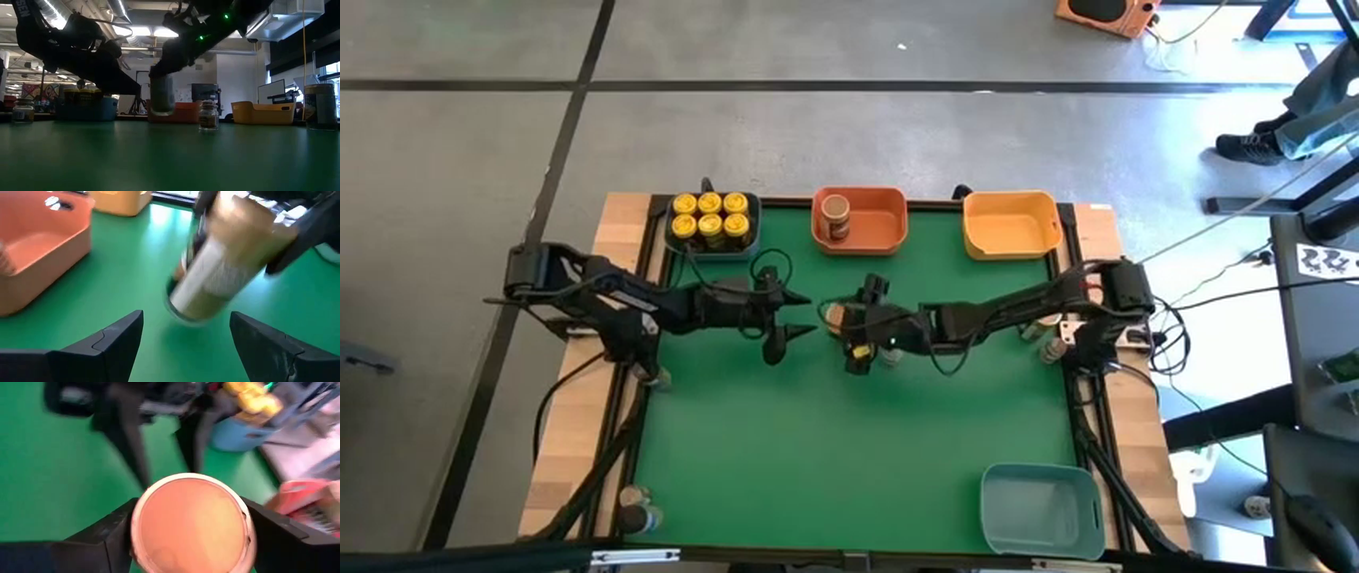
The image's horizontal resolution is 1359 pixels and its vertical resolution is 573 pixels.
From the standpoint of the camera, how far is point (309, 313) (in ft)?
0.824

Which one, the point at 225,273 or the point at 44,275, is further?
the point at 44,275

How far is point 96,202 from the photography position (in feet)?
1.337

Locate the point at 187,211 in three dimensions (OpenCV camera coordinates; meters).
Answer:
(0.047, -0.232, 0.512)

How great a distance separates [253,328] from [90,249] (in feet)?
0.966

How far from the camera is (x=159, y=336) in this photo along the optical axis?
192 mm

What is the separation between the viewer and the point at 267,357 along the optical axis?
70 mm

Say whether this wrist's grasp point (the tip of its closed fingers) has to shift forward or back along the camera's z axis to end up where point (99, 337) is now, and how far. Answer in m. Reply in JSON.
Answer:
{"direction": "back", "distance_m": 0.041}

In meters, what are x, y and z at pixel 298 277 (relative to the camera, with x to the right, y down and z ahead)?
(0.238, -0.020, 0.319)

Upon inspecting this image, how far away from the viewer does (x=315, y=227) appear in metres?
0.105

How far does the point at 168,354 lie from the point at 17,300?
0.163m

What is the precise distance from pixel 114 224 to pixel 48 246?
0.479ft

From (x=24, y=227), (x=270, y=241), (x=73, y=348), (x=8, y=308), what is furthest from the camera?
(x=24, y=227)

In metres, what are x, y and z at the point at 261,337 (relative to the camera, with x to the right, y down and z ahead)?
(0.039, 0.021, 0.074)

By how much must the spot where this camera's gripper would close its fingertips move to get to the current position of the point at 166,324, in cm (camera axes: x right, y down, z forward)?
(-1.6, 2.4, 9.5)

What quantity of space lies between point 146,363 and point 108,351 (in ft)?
0.385

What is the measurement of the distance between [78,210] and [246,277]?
0.935 ft

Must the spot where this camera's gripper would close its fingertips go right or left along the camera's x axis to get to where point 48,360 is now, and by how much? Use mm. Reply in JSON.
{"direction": "left", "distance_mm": 36}

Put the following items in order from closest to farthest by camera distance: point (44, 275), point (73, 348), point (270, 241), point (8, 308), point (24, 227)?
point (73, 348) → point (270, 241) → point (8, 308) → point (44, 275) → point (24, 227)

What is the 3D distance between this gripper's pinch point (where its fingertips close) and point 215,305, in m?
0.029

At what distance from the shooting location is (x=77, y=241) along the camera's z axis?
243 mm

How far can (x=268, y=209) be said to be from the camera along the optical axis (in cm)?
9.6

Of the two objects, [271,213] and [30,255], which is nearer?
[271,213]

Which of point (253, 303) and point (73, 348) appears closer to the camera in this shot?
point (73, 348)

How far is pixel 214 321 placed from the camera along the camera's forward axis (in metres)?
0.218

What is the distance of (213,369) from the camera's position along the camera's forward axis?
172mm

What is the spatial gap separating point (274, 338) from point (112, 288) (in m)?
0.208
